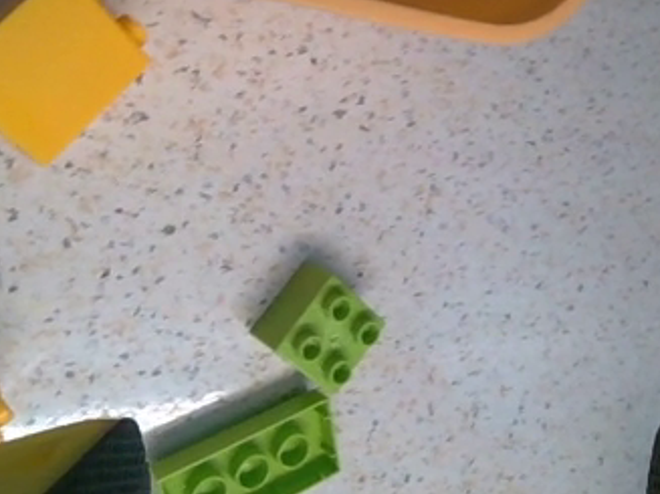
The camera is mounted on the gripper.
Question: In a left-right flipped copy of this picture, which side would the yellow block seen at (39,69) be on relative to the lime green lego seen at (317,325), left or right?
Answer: right

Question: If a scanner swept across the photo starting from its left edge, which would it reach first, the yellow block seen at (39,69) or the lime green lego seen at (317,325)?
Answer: the yellow block

